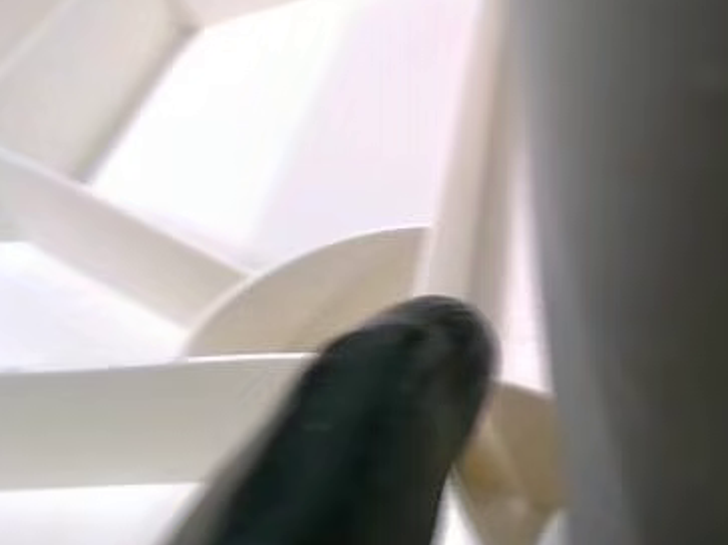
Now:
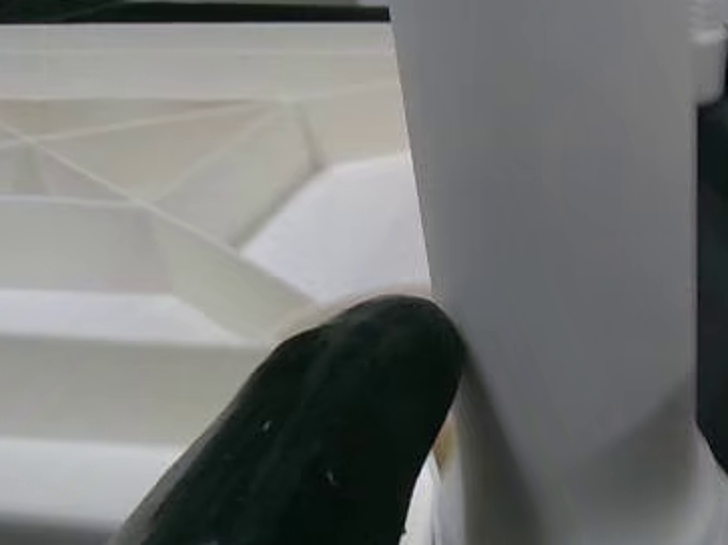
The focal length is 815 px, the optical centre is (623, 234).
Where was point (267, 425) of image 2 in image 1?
on the gripper
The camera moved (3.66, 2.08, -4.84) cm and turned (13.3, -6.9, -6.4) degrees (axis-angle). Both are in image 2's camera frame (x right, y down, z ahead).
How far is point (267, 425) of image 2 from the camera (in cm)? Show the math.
Same point in image 1: it moves with the camera, so can't triangulate
Estimated depth ≈ 6.5 cm
